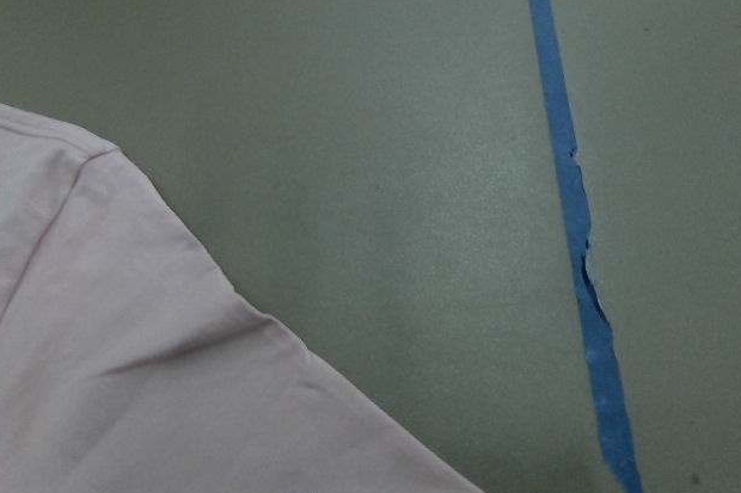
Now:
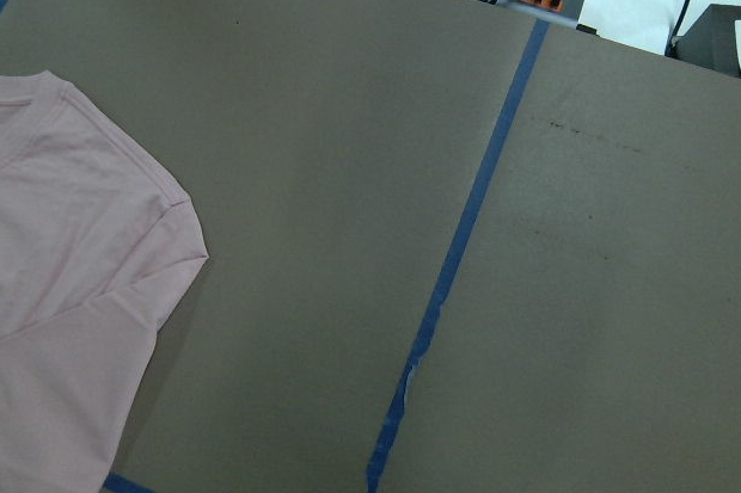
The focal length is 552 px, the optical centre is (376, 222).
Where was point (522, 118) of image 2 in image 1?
out of view
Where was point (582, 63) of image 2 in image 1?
out of view
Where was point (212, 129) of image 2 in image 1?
[128, 54]
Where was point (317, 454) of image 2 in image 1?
[498, 463]
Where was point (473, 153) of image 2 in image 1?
out of view
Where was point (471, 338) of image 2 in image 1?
[647, 182]
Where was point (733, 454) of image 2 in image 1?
out of view
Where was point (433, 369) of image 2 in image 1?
[617, 245]
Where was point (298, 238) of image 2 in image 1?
[313, 142]
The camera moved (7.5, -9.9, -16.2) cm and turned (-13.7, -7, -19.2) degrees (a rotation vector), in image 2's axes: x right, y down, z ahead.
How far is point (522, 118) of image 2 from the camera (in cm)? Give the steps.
Match in image 1: out of view, so can't triangulate
Depth by eye ≈ 39.3 cm
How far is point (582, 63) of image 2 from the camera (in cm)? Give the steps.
Match in image 1: out of view, so can't triangulate
Depth by eye ≈ 40.2 cm
